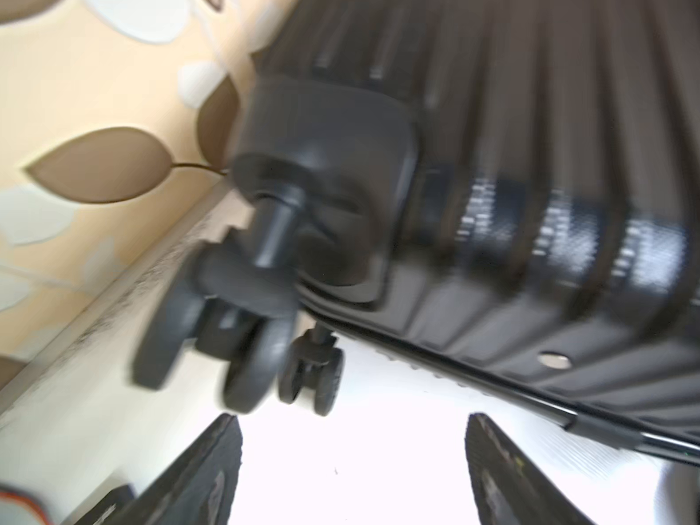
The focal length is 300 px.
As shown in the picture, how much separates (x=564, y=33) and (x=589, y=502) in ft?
1.005

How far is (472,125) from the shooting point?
0.340 feet

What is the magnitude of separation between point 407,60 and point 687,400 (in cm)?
16.3

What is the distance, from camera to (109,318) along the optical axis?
30.9 centimetres

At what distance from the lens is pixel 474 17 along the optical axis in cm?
12.8

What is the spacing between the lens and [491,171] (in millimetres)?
95

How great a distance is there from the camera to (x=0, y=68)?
196 mm

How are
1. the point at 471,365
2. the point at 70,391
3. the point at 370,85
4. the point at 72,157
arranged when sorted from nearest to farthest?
1. the point at 370,85
2. the point at 471,365
3. the point at 72,157
4. the point at 70,391

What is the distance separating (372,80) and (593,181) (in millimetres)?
82

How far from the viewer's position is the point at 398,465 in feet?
0.819

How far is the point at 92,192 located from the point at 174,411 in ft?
0.663

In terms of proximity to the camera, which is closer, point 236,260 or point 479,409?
point 236,260

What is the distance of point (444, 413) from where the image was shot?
262 mm

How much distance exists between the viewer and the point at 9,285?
26.3 centimetres

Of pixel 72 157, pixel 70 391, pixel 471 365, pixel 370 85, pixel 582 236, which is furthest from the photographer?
pixel 70 391

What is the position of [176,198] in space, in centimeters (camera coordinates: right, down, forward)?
(-20.1, -7.0, 34.9)

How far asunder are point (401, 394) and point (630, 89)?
0.243 metres

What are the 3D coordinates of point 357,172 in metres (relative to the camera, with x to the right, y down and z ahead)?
(0.003, -0.029, 0.101)

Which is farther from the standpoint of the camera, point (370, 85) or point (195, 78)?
point (195, 78)

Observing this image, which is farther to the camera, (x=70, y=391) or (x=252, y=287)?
(x=70, y=391)

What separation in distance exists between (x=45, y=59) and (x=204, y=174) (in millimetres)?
161

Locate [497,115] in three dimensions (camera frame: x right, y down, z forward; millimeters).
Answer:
(53, -49, 105)

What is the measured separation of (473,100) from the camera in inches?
4.28
